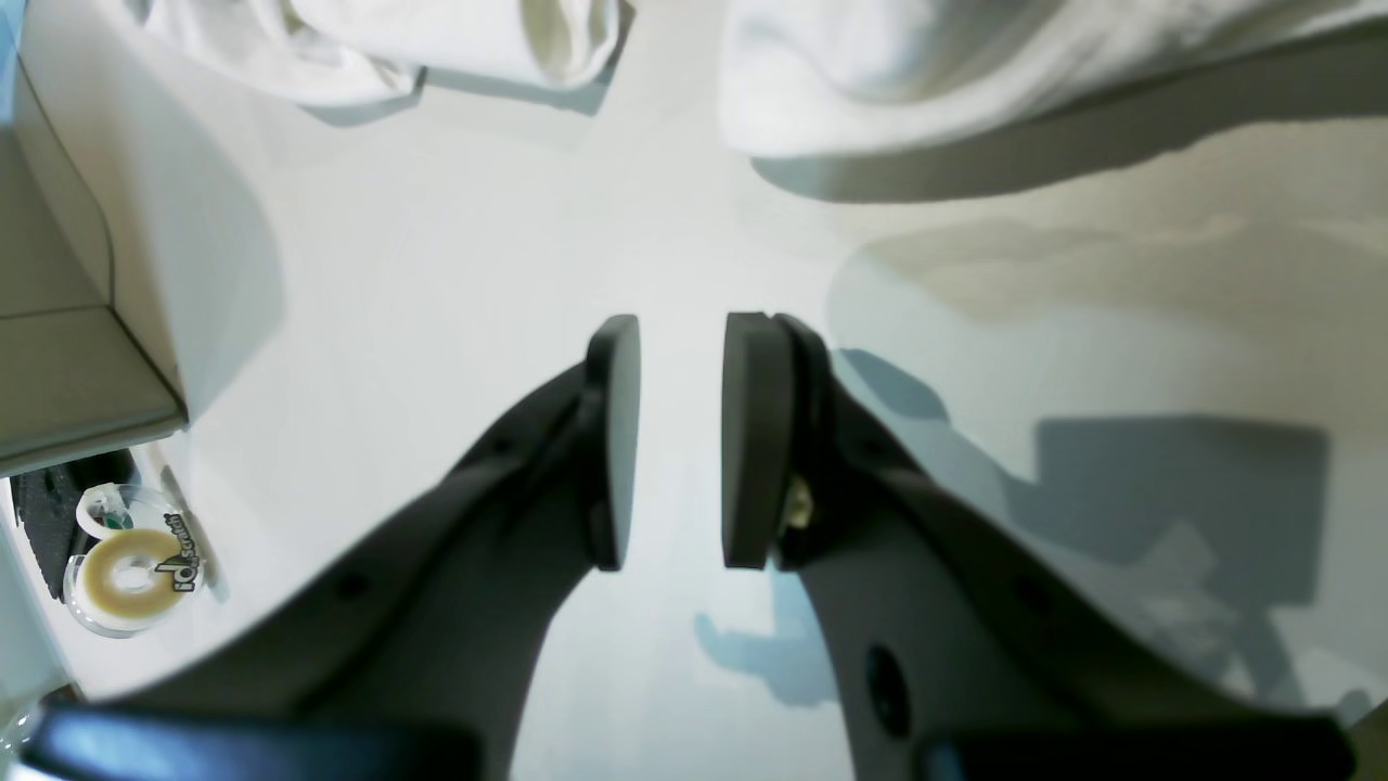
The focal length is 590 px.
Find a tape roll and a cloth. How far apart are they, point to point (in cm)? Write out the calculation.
Tape roll: at (127, 594), depth ≈ 35.4 cm
Cloth: at (860, 77), depth ≈ 10.1 cm
Difference in the image plane ≈ 42.0 cm
Depth difference = 35.4 - 10.1 = 25.3 cm
Straight-line distance = √(difference in the image plane² + depth difference²) = √(42.0² + 25.3²) = 49.0 cm
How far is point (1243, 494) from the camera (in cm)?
10.5
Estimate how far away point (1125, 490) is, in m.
0.115
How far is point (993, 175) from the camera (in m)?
0.117
